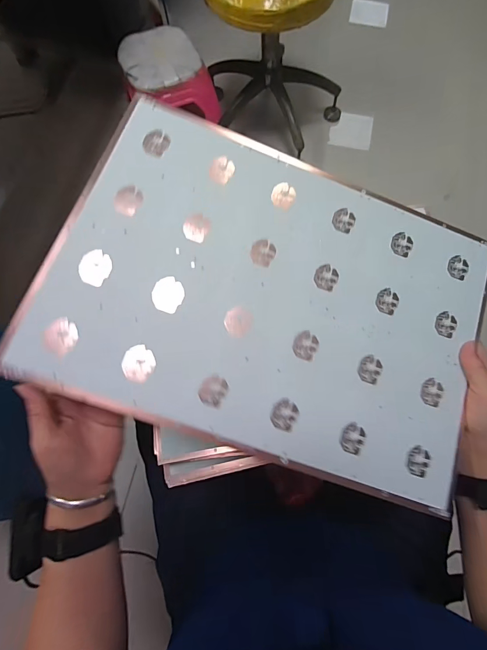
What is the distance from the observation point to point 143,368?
1.042ft

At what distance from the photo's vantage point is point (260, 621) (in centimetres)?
27.9

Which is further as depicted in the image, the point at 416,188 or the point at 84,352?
the point at 416,188

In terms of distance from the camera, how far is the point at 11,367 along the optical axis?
30.4cm

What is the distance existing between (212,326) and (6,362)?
0.170 metres

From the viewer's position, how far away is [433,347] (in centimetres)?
35.8

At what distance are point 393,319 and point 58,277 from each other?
0.319m

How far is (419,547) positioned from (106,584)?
1.228ft

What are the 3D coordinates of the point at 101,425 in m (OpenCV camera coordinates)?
(-0.136, 0.096, 0.355)

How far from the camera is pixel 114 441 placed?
36.1cm

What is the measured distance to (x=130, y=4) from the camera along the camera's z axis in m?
1.043

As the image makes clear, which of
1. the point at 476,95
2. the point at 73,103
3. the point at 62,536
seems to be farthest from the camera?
the point at 476,95

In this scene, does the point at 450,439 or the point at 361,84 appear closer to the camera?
the point at 450,439

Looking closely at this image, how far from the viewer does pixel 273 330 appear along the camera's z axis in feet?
1.112

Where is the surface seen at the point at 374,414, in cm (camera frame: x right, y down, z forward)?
(12.6, 8.5, 33.8)

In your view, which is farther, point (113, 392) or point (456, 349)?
point (456, 349)

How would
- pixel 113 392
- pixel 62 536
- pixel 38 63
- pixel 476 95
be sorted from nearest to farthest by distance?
pixel 113 392 < pixel 62 536 < pixel 38 63 < pixel 476 95

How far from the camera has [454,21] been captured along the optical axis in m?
1.471

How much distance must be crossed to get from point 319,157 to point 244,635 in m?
1.153

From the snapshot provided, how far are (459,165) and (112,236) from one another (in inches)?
69.95

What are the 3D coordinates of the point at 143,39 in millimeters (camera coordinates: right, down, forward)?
(-278, -797, 978)

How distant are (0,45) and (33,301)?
1372 millimetres

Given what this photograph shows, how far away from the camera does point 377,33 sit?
5.325ft
